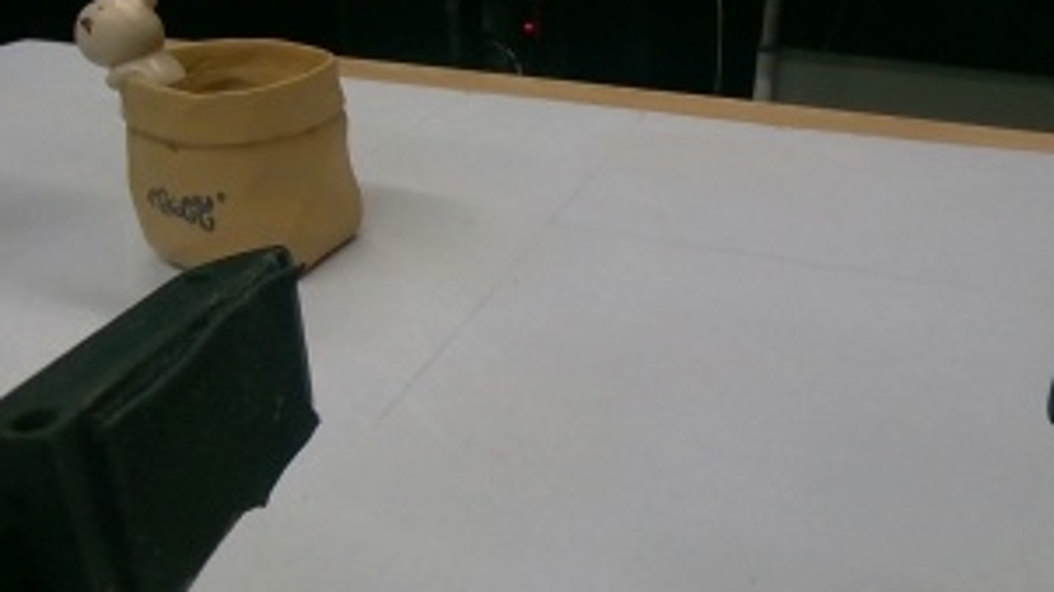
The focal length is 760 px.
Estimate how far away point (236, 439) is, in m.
0.076
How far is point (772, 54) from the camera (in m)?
1.655
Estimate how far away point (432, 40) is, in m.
1.673
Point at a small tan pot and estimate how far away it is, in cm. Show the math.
Pixel: (239, 148)
Opposite edges: (129, 164), (348, 147)
Size in pixels = √((348 − 129)² + (164 − 147)²) = 220 px
True size ≈ 7.8 cm
Distance from the camera = focal length × true size / size in pixels = 760 × 7.8 / 220 = 26.9 cm
